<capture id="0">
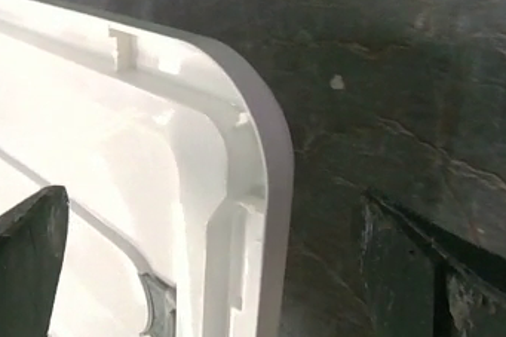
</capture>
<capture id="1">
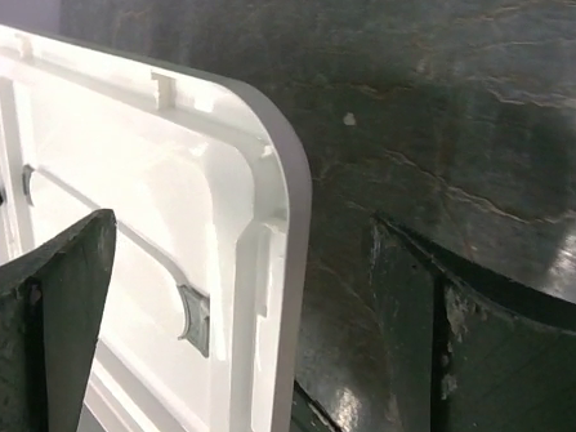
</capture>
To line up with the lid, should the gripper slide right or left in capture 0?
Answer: left
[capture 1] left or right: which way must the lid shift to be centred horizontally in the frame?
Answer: right
